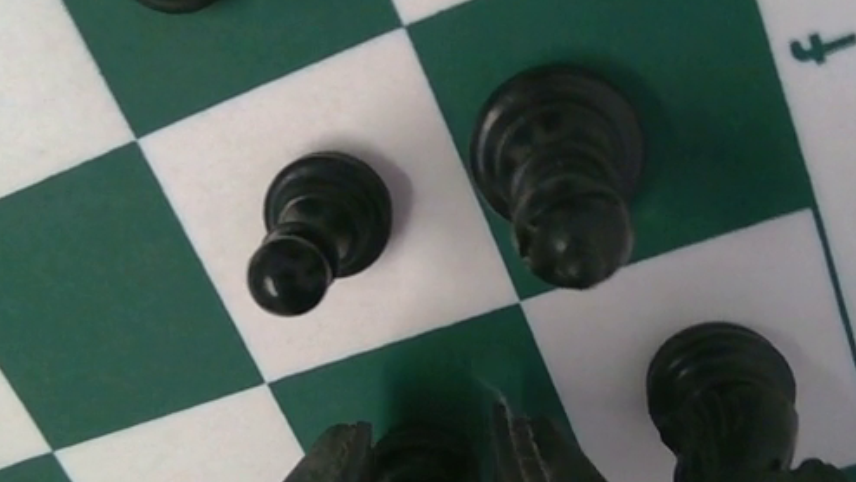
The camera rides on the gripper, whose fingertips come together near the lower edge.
Input: Distance and direction, both horizontal and vertical, from the gripper's aim to the black pawn at (330, 214)?
Output: left: 14 millimetres, up: 33 millimetres
Input: Determine the left-right offset of the board at (14, 404) from the fingertips.
Output: left: 64 millimetres
Input: how far is the board at (14, 404) in front of gripper along the direction its pointing
Output: 12 millimetres
